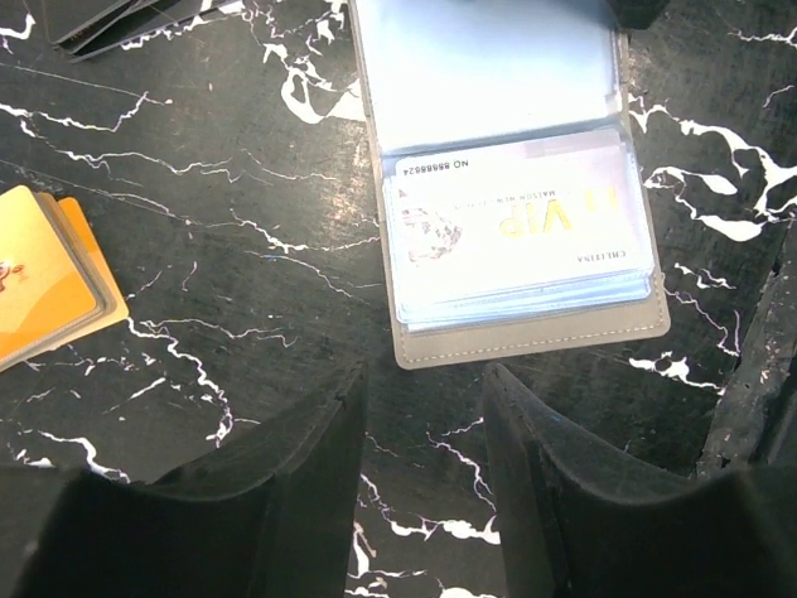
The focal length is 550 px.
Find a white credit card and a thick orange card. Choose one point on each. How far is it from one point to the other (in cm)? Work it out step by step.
White credit card: pixel (516, 215), depth ≈ 21.3 cm
Thick orange card: pixel (0, 290), depth ≈ 21.2 cm
Difference across the image ≈ 20.5 cm
Depth difference = 21.3 - 21.2 = 0.1 cm
Straight-line distance = √(difference across the image² + depth difference²) = √(20.5² + 0.1²) = 20.5 cm
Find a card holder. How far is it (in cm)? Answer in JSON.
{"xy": [493, 88], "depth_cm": 21.3}
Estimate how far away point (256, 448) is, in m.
0.087
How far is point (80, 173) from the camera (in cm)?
22.0
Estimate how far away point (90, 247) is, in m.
0.222
